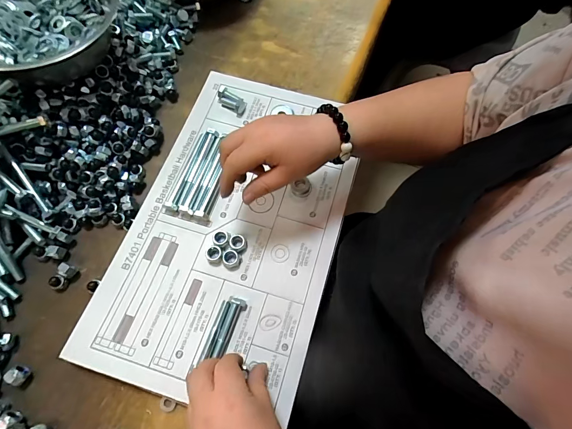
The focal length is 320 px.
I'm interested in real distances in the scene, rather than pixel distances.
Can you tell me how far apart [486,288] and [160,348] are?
0.943ft

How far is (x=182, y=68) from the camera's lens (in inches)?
18.70

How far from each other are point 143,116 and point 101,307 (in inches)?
9.48

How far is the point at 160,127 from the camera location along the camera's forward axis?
16.78 inches

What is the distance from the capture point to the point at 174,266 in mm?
350

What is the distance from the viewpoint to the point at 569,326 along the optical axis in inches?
5.30

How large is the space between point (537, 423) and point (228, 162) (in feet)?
0.846

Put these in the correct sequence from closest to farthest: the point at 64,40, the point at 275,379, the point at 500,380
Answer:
the point at 500,380
the point at 275,379
the point at 64,40

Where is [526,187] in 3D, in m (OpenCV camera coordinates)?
(0.135, -0.015, 0.181)

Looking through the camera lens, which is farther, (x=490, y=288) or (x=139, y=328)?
(x=139, y=328)

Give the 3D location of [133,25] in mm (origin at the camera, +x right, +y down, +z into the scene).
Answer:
(-218, -271, 460)

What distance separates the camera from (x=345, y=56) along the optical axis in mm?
483

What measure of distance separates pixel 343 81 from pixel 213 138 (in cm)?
21.0

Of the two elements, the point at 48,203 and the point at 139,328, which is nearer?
the point at 139,328

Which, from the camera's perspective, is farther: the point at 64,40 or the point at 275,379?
the point at 64,40

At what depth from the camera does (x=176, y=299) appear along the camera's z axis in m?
0.336

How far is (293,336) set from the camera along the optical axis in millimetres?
322

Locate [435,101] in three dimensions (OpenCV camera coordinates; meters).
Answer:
(0.150, -0.114, 0.324)

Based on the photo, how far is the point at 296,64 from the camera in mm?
481

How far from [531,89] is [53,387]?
493mm

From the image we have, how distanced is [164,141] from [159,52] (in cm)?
14.5

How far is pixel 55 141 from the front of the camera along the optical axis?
1.246 ft

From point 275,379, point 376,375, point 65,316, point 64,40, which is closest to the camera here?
point 376,375
